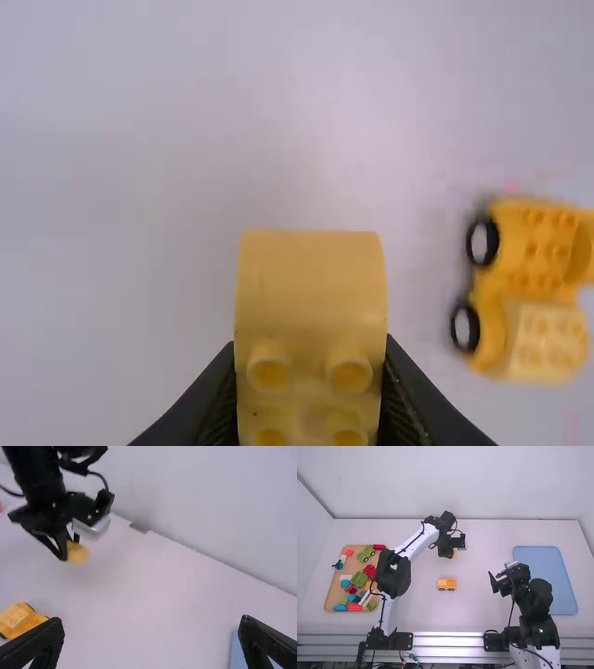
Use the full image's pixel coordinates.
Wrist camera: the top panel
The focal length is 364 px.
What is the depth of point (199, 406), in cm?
6.1
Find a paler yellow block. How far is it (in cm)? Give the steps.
Location: (547, 339)
Endpoints: (540, 380), (548, 303)
Span in pixels = √((548 − 540)² + (380 − 303)²) = 77 px
True span ≈ 3.8 cm
Distance = focal length × true span ÷ span in pixels = 364 × 3.8 ÷ 77 = 18.0 cm
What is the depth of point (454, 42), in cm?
18.3
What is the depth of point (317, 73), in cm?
18.5
